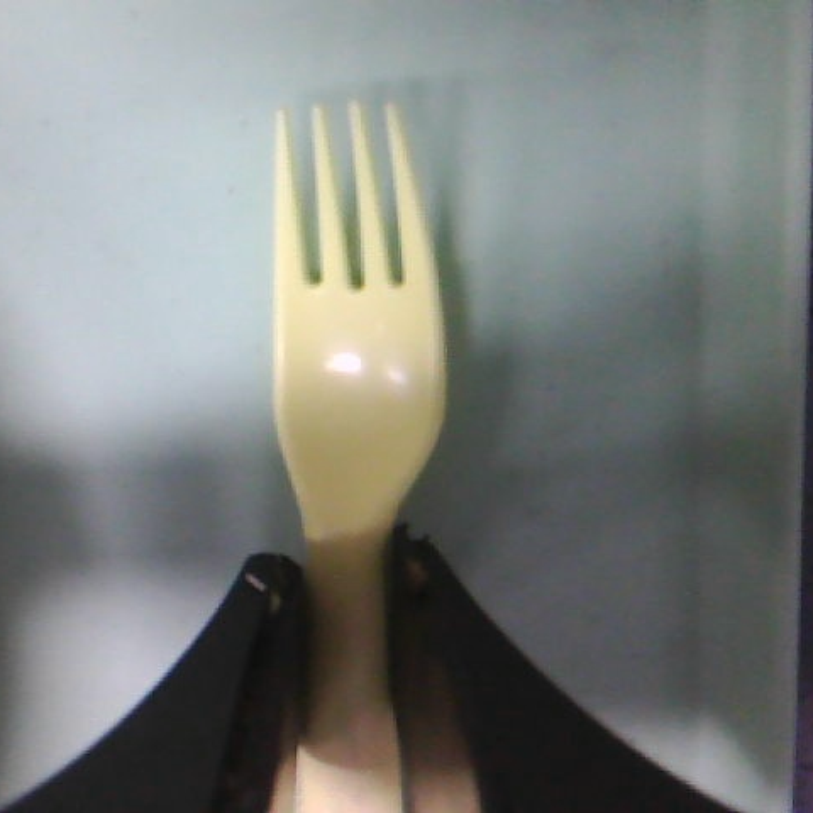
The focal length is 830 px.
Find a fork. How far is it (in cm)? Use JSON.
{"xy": [358, 342], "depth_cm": 11.3}
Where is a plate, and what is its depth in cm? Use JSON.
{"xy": [31, 190], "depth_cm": 12.3}
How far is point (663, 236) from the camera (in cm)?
11.7
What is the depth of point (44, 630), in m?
0.134
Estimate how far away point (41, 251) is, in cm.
12.5
